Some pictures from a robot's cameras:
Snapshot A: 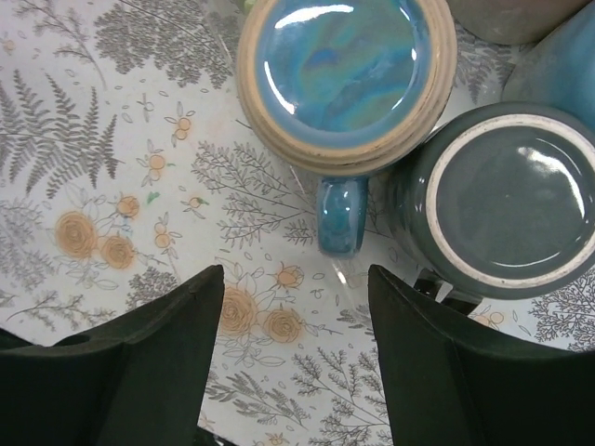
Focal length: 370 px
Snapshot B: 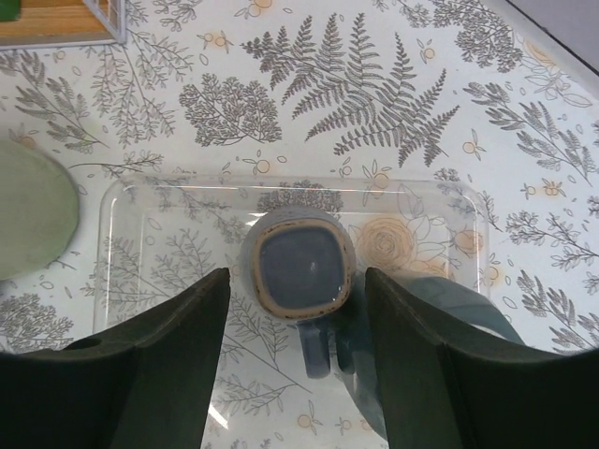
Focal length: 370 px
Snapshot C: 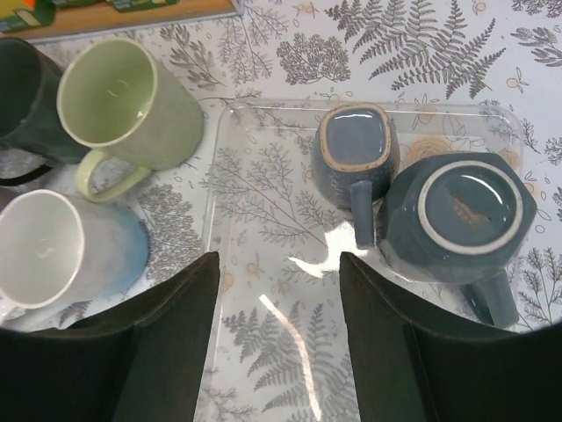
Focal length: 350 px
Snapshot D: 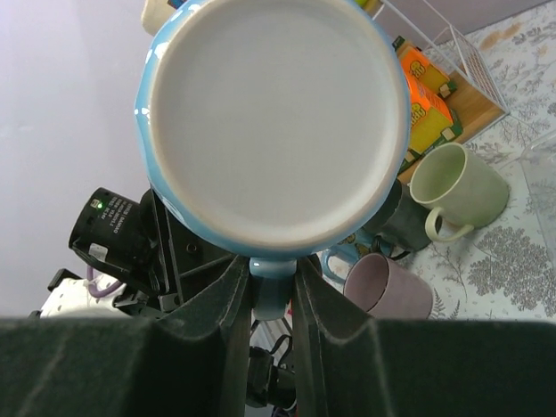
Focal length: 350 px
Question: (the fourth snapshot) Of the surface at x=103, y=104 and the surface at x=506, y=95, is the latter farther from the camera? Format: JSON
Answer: {"result": false}

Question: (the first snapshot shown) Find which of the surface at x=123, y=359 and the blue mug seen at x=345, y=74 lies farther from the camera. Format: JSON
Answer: {"result": "blue mug seen at x=345, y=74"}

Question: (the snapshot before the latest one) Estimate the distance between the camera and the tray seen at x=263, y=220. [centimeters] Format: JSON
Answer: {"result_cm": 31}

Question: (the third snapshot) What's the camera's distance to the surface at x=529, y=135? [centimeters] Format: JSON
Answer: {"result_cm": 27}

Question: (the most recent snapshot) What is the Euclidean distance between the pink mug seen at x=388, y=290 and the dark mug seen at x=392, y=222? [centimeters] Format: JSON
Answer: {"result_cm": 10}

